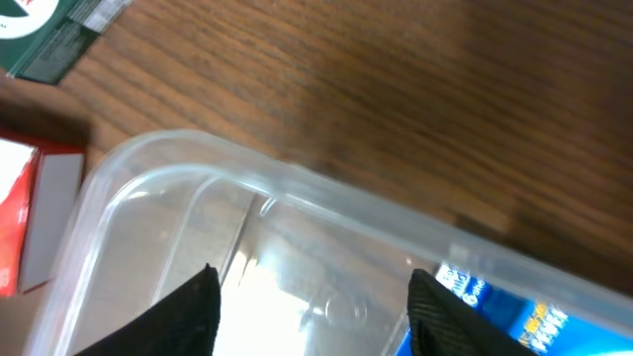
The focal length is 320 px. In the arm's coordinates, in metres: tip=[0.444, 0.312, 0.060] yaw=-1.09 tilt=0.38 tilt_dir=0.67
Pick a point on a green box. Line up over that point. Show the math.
Green box: pixel (51, 29)
Where the gripper would land: (323, 239)
Gap right in the picture ≈ -0.114 m
Gap up in the picture ≈ 0.095 m
Picture right, in the arm's axes = (cos(yaw), sin(yaw)) = (cos(-1.09), sin(-1.09)) = (0.462, -0.887)
Picture up, in the arm's axes = (-sin(yaw), cos(yaw)) = (0.887, 0.462)
Move = gap right × picture right + gap up × picture up = -0.114 × (0.462, -0.887) + 0.095 × (0.887, 0.462) = (0.032, 0.145) m
Goal = tip + move = (0.444, 0.312) + (0.032, 0.145) = (0.476, 0.457) m
Distance to move = √(0.032² + 0.145²) = 0.148 m
Already lined up (within 0.02 m)? 0.148 ≥ 0.02, so no
